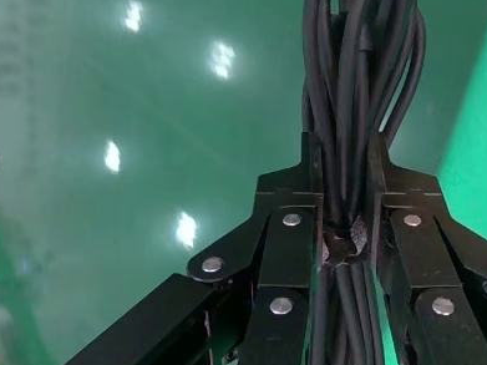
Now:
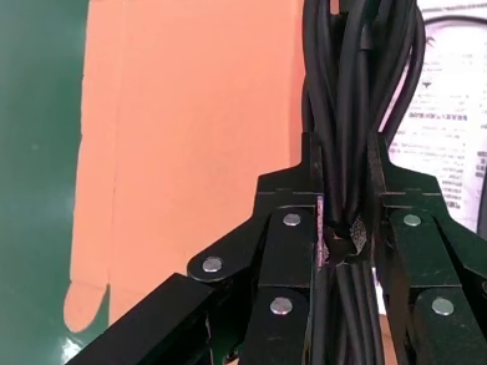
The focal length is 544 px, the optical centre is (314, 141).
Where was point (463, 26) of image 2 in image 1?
out of view
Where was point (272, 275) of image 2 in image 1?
on the gripper
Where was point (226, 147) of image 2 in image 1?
out of view
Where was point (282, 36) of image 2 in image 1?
out of view
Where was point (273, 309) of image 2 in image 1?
on the gripper
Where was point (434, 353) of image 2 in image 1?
on the gripper
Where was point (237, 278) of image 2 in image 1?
on the gripper
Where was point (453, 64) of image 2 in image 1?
out of view
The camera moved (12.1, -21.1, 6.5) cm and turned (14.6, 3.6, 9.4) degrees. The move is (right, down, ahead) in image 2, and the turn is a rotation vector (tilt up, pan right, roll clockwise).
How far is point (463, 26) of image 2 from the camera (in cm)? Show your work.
Match in image 1: out of view, so can't triangulate
Depth: about 29.0 cm
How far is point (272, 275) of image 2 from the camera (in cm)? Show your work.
Match in image 1: it moves with the camera, so can't triangulate
Depth: about 10.4 cm
